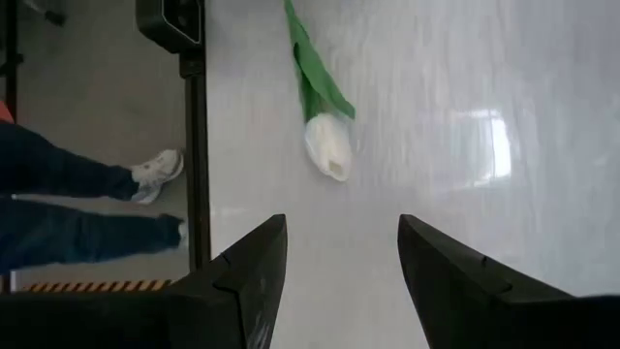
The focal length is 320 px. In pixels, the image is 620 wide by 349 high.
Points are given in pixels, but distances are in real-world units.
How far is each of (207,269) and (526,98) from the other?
0.766ft

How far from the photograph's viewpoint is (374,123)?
0.778 ft

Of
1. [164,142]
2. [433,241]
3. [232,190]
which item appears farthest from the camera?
[164,142]

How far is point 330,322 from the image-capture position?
231 millimetres

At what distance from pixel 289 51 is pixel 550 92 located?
193 mm

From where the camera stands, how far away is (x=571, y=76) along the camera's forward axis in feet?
0.677

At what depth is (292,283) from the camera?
0.242 meters

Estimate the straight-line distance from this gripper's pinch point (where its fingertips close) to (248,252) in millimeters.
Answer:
43

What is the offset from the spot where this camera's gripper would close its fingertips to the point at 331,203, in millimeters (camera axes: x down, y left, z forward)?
(2, -2, 131)

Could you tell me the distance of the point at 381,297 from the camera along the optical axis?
22.4cm

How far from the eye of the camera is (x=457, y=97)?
0.224m

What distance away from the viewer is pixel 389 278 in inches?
8.82

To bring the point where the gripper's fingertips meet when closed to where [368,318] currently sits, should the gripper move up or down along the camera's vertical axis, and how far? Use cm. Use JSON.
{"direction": "down", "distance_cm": 8.4}

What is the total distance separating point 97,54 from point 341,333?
1.680 metres

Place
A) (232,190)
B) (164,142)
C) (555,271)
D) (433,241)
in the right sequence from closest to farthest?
(433,241)
(555,271)
(232,190)
(164,142)

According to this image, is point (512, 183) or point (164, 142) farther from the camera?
point (164, 142)

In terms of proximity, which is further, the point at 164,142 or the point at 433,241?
the point at 164,142

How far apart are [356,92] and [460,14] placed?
3.68 inches

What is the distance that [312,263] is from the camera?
0.239m

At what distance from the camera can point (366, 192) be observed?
0.234 meters

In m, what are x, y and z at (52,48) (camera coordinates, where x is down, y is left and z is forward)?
(-0.609, 1.255, 1.484)

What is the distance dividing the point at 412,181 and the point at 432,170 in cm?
1.6

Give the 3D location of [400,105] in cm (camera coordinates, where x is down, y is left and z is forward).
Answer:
(-5.3, -6.4, 23.4)

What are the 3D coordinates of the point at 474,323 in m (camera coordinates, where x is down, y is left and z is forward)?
(0.029, -0.032, 0.062)

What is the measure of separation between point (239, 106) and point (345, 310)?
184 mm

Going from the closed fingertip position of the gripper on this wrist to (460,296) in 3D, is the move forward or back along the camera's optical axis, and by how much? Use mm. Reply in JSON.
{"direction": "back", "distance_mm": 42}

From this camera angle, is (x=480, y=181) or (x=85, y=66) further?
(x=85, y=66)
